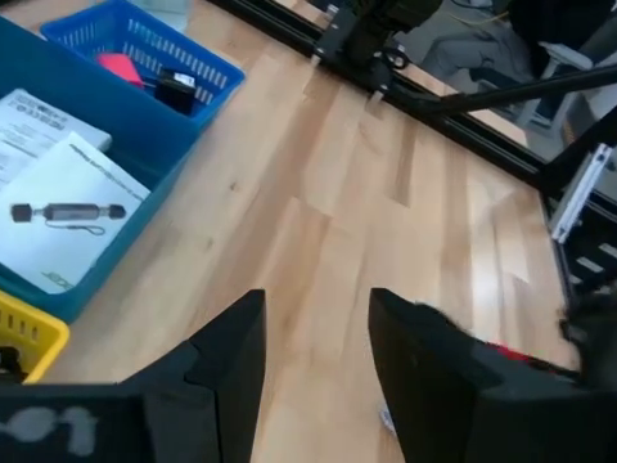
How far is the spot at (561, 171) away from the spot at (395, 309)?
[A] 70 centimeters
[B] 147 centimeters
[C] 34 centimeters
[D] 307 centimeters
Answer:
A
How far is the spot at (499, 89) away from the spot at (22, 188)?
[A] 61 centimeters
[B] 40 centimeters
Answer:
A
How far is the spot at (393, 152) away from the spot at (343, 326)?
[A] 14 centimeters
[B] 20 centimeters
[C] 29 centimeters
[D] 10 centimeters
Answer:
C
How far away from the viewer does the spot at (343, 326) sit?
[A] 174 centimeters
[B] 79 centimeters
[C] 381 centimeters
[D] 36 centimeters
Answer:
D
Depth to the spot at (109, 198), please.
[A] 30 centimeters
[B] 109 centimeters
[C] 58 centimeters
Answer:
A
Could you estimate how far the spot at (561, 171) is from the camera?
[A] 68 centimeters
[B] 47 centimeters
[C] 33 centimeters
[D] 23 centimeters
Answer:
A
Which is more close to camera, the spot at (393, 152) or the spot at (22, 188)?
[A] the spot at (393, 152)
[B] the spot at (22, 188)
Answer:
B
Under 150 centimeters from the camera, the spot at (499, 89)?
[A] Yes
[B] No
Answer:
A
